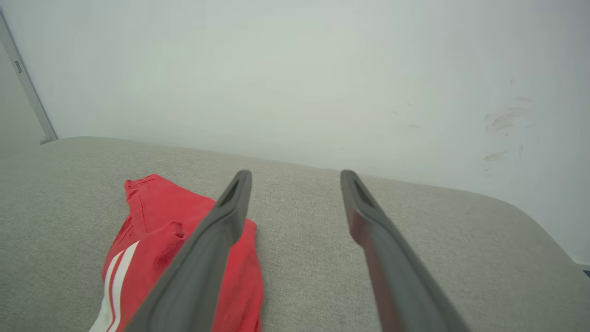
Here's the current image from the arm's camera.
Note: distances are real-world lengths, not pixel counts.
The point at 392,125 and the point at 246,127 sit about 391 millimetres from each other.
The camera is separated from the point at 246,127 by 642 millimetres.
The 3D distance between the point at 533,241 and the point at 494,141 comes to 288 millimetres.
